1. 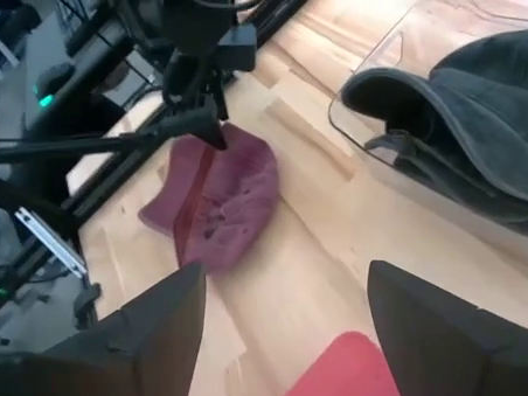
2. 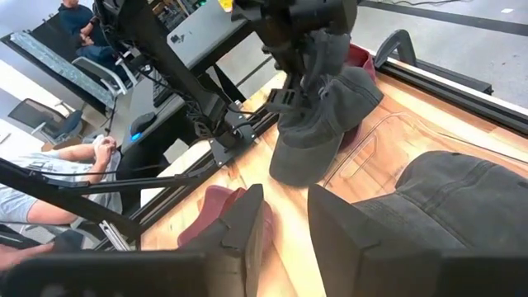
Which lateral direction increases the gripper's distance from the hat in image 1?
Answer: left
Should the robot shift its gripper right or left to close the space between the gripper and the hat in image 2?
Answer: right
